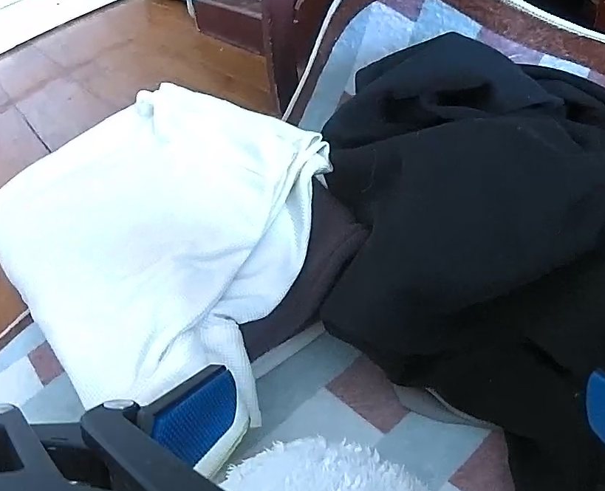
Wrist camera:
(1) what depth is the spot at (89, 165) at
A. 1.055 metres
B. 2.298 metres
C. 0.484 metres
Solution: C
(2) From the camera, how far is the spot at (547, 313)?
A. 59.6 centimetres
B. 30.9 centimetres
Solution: B
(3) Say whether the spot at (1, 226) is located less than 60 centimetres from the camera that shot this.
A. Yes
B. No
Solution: A
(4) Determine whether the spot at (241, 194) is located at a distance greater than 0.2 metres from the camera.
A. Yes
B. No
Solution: A
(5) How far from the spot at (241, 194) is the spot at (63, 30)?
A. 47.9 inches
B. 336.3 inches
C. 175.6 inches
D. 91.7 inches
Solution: A
